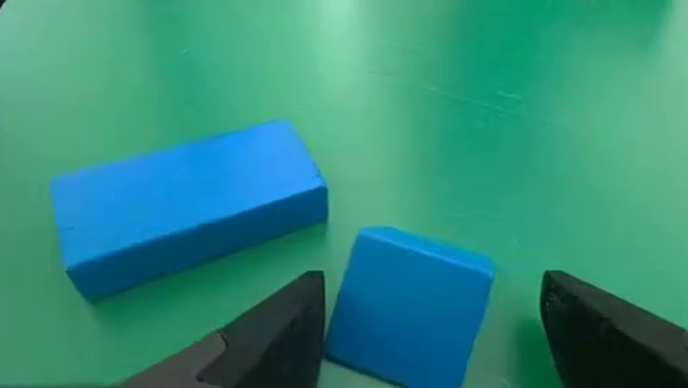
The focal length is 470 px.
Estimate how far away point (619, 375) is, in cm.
7.5
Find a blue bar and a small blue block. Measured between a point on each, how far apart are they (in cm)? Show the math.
Blue bar: at (187, 206), depth ≈ 10.5 cm
Small blue block: at (411, 307), depth ≈ 10.1 cm
Difference in the image plane ≈ 5.4 cm
Depth difference = 10.5 - 10.1 = 0.4 cm
Total distance = √(difference in the image plane² + depth difference²) = √(5.4² + 0.4²) = 5.4 cm
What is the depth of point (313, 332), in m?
0.09
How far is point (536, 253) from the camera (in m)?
0.12
